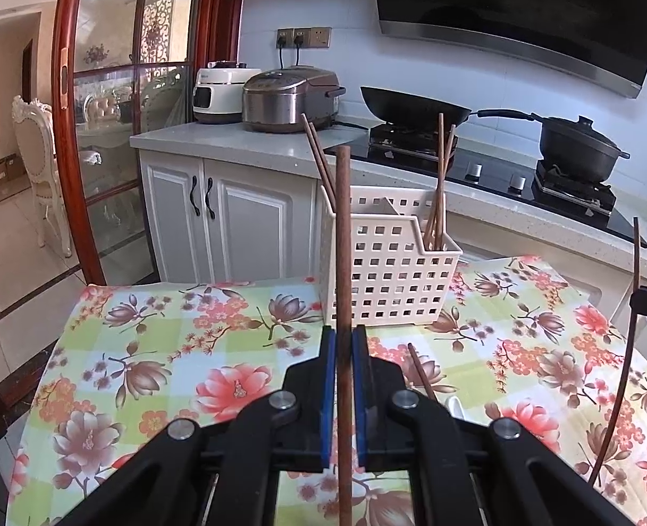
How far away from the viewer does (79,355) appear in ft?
0.957

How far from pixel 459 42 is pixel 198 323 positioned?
3.428ft

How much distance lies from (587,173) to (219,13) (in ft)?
5.172

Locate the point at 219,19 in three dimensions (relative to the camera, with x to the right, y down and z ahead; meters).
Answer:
(-0.507, -1.119, 1.160)

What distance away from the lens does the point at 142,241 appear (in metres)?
1.366

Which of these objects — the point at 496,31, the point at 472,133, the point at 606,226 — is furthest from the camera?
the point at 472,133

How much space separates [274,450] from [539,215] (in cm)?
61.4

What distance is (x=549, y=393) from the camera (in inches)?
11.19

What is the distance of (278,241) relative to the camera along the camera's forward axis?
859mm

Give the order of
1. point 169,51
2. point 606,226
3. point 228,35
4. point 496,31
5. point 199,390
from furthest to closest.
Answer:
point 228,35 → point 169,51 → point 496,31 → point 606,226 → point 199,390

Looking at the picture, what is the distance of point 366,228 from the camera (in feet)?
0.990

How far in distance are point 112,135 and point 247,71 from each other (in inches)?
23.32

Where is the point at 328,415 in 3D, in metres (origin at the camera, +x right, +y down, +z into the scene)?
(0.001, 0.039, 0.079)

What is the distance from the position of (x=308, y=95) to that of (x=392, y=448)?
39.81 inches

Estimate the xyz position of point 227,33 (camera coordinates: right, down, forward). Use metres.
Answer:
(-0.460, -1.040, 1.187)

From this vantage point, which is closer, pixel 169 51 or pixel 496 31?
pixel 496 31

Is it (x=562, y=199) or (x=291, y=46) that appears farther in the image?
(x=291, y=46)

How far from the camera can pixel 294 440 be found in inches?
2.78

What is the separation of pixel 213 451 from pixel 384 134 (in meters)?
0.842

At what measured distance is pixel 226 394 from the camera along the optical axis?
0.286m

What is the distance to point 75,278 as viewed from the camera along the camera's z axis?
1510 millimetres

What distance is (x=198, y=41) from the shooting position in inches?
45.06
